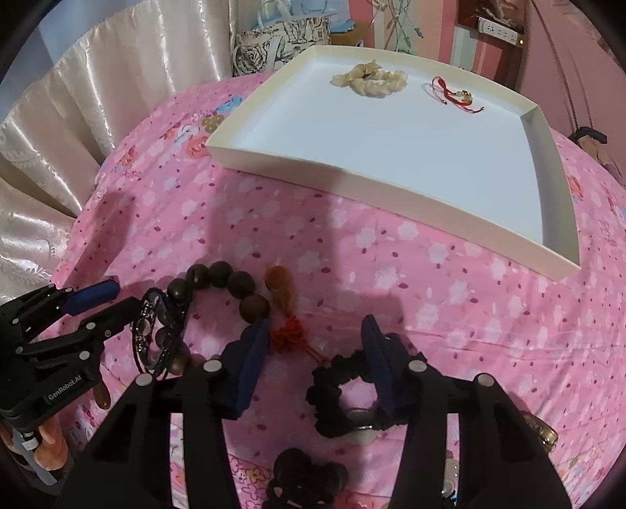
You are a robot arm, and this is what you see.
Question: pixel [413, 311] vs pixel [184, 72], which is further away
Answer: Pixel [184, 72].

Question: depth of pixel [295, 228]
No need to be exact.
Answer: 174 mm.

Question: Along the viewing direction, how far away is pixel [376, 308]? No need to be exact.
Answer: 144 mm.

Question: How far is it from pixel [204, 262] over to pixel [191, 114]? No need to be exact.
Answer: 232 mm.

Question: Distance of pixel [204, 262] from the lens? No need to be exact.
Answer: 175 mm.

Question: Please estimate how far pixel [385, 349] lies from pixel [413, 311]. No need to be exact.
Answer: 70 mm.

